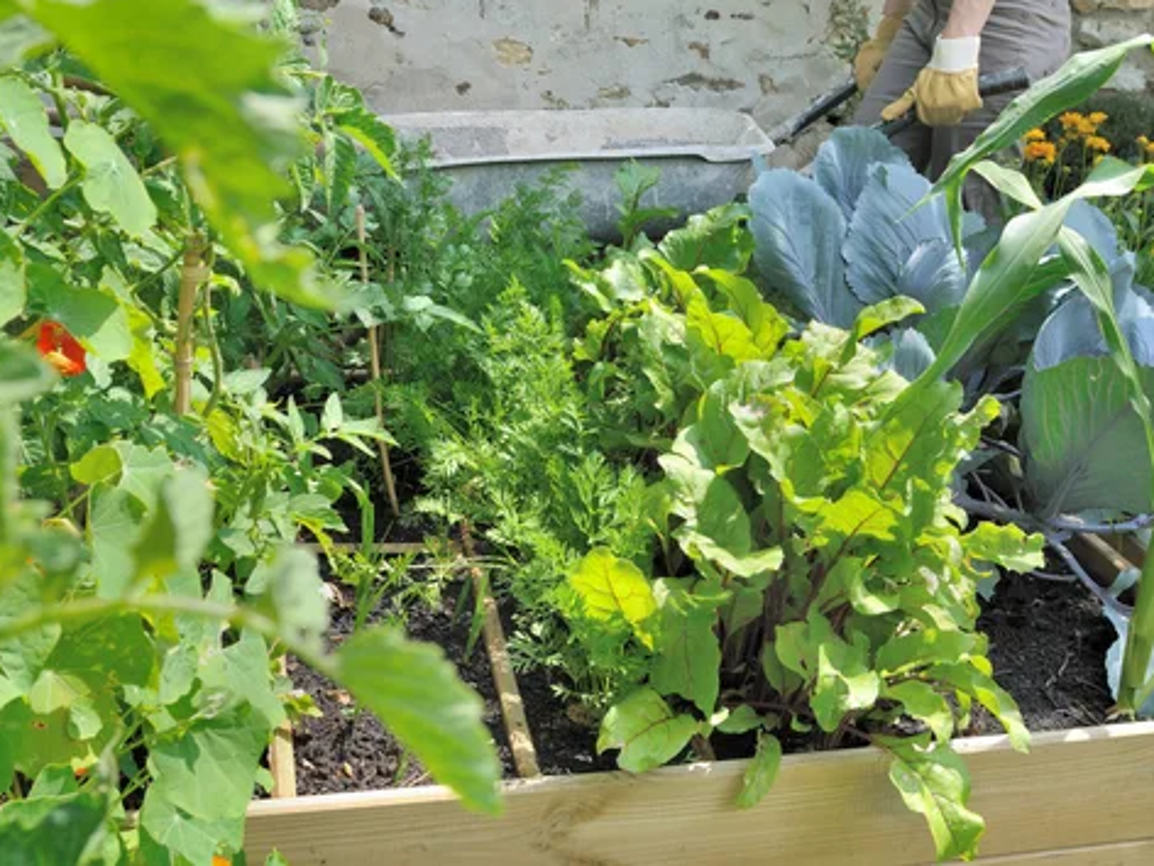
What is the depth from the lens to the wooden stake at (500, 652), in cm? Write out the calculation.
Edge pixels: (462, 524), (531, 779)
Physical span across the view ≈ 30.4 cm
Apparent span = sqrt((531 - 462)^2 + (779 - 524)^2) = 264 px
Focal length ≈ 1410 px
Depth = focal length * physical span / apparent span = 1410 * 30.4 / 264 = 162.4 cm
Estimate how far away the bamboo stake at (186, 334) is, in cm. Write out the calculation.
Edge pixels: (197, 233), (177, 413)
Physical span across the view ≈ 15.8 cm
Apparent span = sqrt((197 - 177)^2 + (413 - 233)^2) = 181 px
Depth = focal length * physical span / apparent span = 1410 * 15.8 / 181 = 123.1 cm
